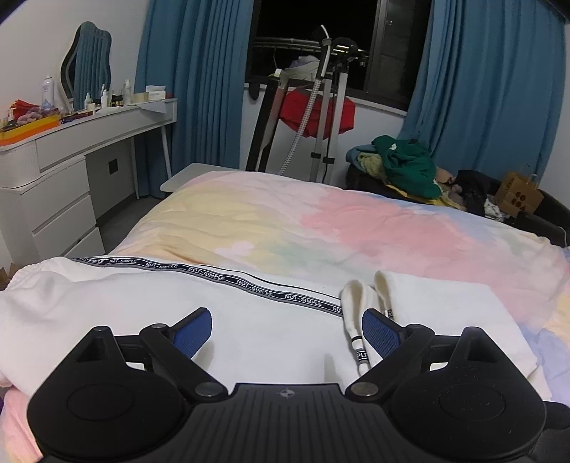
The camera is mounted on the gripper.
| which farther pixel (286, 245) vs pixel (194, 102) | pixel (194, 102) |
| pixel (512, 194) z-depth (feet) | 4.8 |
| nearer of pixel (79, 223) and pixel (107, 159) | pixel (79, 223) |
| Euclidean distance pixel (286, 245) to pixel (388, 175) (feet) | 3.6 |
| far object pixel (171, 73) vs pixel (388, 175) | pixel (171, 73) |
